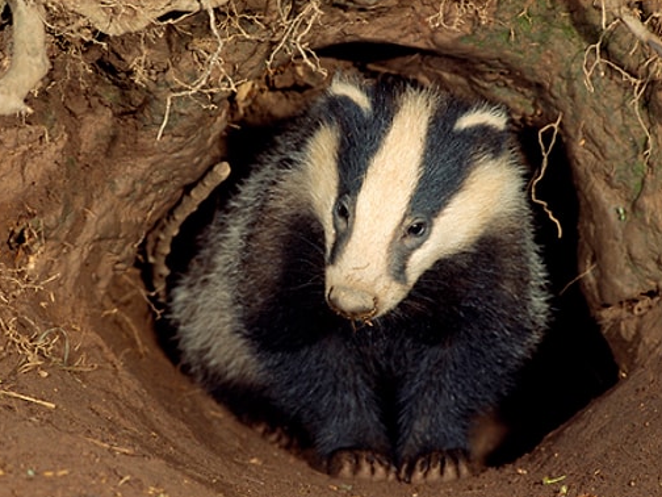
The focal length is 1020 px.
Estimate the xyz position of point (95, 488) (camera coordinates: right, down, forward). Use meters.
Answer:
(-0.62, 0.63, 2.68)

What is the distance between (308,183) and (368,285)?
974 millimetres

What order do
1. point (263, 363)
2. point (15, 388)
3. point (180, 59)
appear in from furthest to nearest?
point (263, 363) > point (180, 59) > point (15, 388)

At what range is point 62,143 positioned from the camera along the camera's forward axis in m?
4.27

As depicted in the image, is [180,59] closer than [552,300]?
Yes

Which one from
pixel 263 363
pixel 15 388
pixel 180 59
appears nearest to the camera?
pixel 15 388

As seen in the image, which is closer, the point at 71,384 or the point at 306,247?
the point at 71,384

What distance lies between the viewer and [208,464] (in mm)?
3940

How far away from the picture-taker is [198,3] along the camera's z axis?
382 cm

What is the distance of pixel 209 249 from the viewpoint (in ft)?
18.1

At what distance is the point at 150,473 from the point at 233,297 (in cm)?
202

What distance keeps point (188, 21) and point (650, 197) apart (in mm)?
2106

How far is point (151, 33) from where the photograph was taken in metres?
3.96

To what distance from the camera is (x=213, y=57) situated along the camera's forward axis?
3836 mm

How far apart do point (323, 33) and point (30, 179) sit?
1.41 m

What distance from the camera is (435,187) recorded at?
405cm

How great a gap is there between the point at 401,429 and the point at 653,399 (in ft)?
4.11

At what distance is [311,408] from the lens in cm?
485

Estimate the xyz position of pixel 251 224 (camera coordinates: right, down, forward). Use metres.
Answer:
(-0.38, -0.12, 4.82)

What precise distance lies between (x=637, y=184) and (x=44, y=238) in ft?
8.48

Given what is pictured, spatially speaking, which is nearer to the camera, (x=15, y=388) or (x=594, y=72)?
(x=15, y=388)

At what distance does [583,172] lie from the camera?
15.5 ft

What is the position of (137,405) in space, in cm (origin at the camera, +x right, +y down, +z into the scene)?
(-81, 65, 423)
